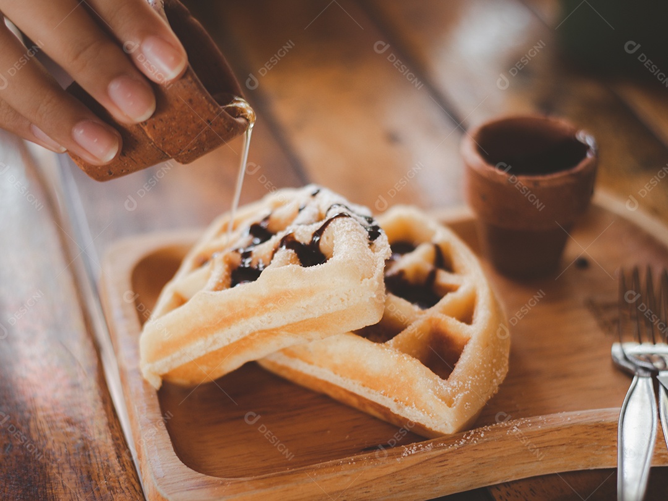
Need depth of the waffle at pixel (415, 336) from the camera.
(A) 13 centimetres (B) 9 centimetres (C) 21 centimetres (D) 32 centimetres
D
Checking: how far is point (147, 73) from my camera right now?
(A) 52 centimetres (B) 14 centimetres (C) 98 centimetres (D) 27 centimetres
D
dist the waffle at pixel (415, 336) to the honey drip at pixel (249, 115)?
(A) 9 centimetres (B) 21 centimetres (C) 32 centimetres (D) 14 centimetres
A
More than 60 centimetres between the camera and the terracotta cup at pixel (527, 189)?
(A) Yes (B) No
B
